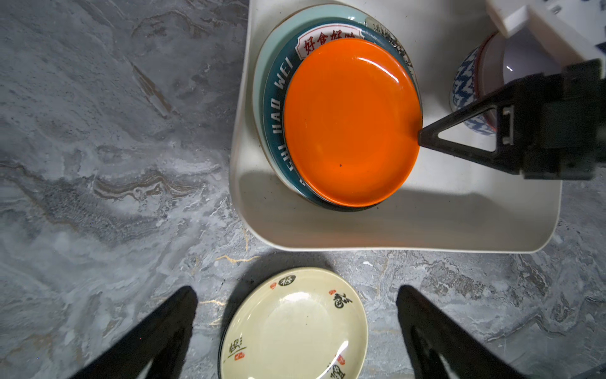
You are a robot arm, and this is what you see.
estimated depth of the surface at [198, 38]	20 cm
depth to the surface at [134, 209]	19 cm
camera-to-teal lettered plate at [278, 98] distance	20 cm
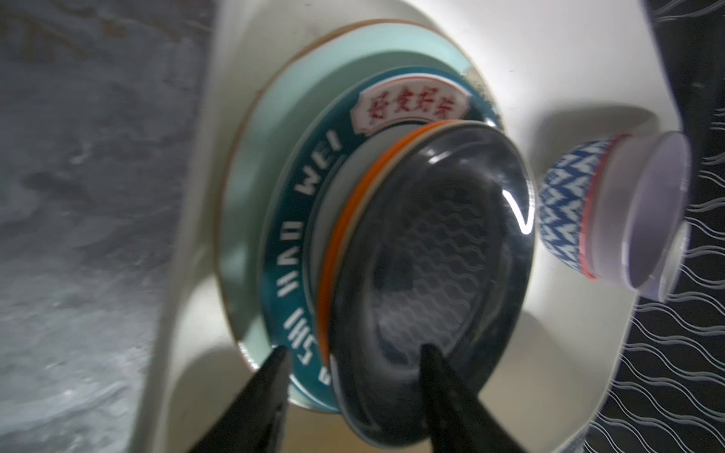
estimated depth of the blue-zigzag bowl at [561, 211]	20 cm
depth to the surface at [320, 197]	11 cm
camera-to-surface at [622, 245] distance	17 cm
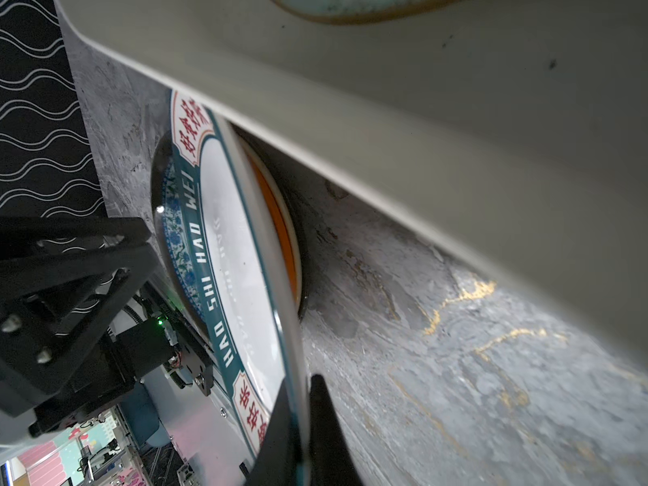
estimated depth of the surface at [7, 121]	36 cm
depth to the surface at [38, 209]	43 cm
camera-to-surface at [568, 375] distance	10 cm
